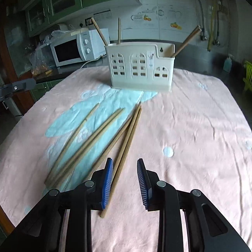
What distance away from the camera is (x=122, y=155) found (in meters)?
0.20

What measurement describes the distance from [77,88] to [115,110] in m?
0.23

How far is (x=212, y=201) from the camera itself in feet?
0.40

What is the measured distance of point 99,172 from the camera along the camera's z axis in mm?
91

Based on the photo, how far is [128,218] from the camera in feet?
0.42

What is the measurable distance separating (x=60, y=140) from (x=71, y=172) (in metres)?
0.09

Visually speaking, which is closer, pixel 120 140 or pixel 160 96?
pixel 120 140

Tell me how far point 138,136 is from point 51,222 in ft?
0.67

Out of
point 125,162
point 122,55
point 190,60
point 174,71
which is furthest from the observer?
point 190,60

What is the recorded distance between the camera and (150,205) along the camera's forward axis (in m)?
0.06

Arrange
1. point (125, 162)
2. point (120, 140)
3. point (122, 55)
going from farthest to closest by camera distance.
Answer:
point (122, 55)
point (120, 140)
point (125, 162)

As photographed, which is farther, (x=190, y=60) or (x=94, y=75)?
(x=190, y=60)

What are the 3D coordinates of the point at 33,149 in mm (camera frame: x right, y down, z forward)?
(-229, 55, 226)

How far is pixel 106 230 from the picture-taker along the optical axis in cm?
11.6

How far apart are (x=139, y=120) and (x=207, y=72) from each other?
102.2 centimetres

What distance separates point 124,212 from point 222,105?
0.39 metres

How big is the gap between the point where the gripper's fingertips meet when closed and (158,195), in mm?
63

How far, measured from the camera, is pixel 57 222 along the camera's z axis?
43 millimetres

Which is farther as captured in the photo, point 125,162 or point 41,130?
point 41,130

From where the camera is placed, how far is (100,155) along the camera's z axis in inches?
8.15

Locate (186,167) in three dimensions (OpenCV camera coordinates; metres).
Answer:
(0.102, 0.068, 0.172)

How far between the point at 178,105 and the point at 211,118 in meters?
0.09

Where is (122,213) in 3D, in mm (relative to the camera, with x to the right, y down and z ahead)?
(-4, 122, 135)

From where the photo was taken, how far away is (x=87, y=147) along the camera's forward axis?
0.714ft

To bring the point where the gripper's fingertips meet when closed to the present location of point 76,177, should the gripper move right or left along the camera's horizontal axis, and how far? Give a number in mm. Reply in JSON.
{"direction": "left", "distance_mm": 83}

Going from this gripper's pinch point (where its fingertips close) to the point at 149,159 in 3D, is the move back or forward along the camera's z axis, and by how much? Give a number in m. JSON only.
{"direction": "forward", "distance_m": 0.067}

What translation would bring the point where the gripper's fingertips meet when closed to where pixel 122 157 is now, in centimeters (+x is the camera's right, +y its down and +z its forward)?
(-0.4, 1.1, 7.0)
